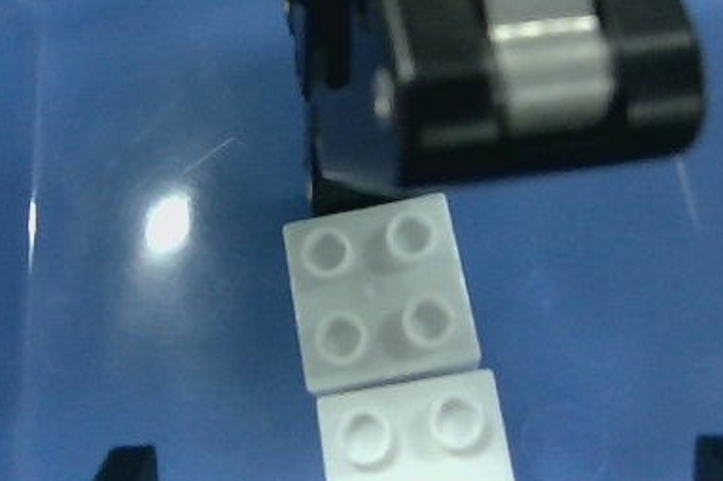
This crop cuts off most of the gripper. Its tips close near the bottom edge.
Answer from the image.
sideways alignment to the blue tray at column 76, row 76:
8 centimetres to the left
the blue tray forward offset from fingertips along the approach axis:
6 centimetres
EE-frame vertical error the blue tray:
7 centimetres up
